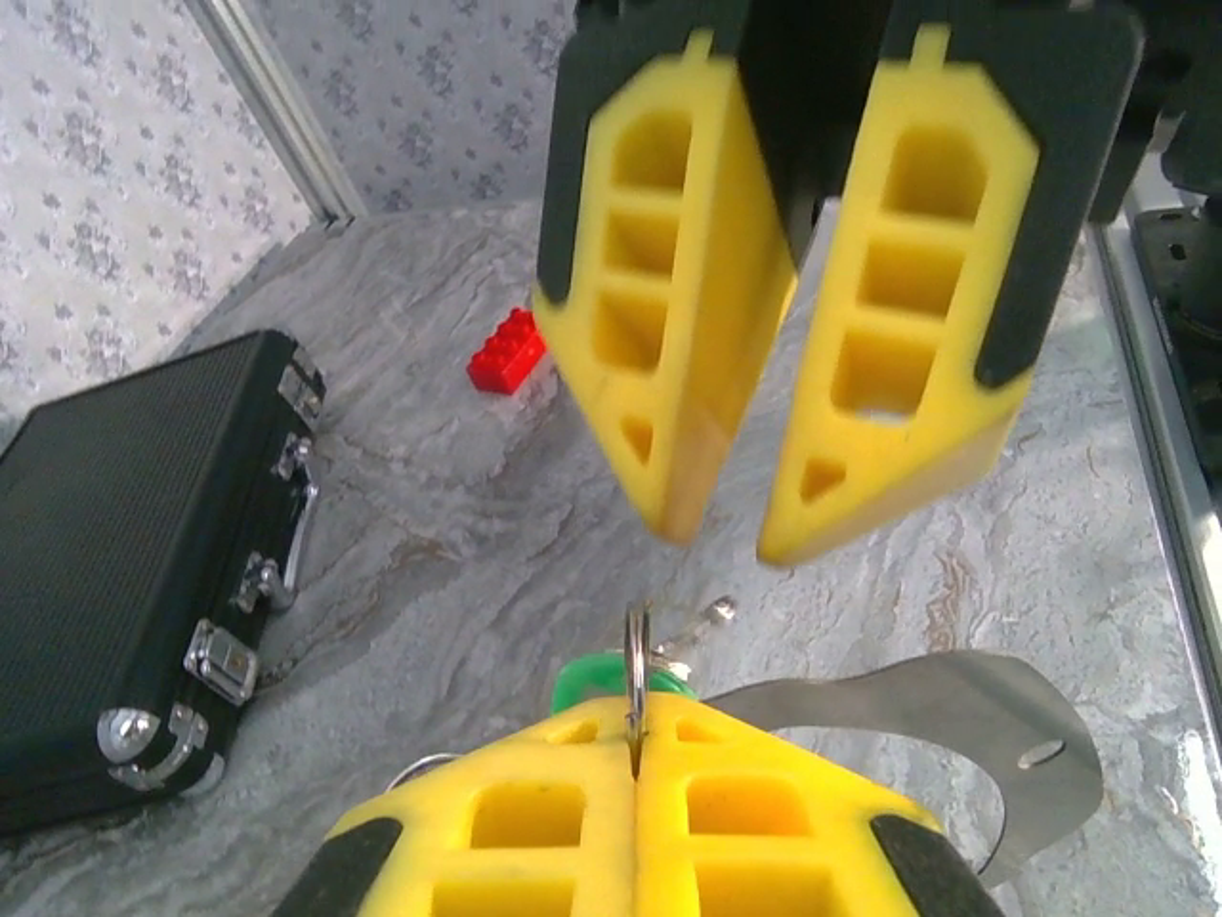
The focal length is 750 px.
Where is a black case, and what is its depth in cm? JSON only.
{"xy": [159, 491], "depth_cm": 40.2}
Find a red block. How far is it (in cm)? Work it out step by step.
Location: (506, 358)
Edge pixels: (488, 338), (529, 372)
Span in the image = √((529 − 488)² + (372 − 338)²) = 53 px
Actual span ≈ 3.6 cm
Distance from the camera = focal length × actual span / span in the image = 750 × 3.6 / 53 = 50.9 cm
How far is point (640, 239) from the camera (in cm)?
10.4
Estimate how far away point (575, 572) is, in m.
0.376
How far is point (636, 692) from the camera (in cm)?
8.5
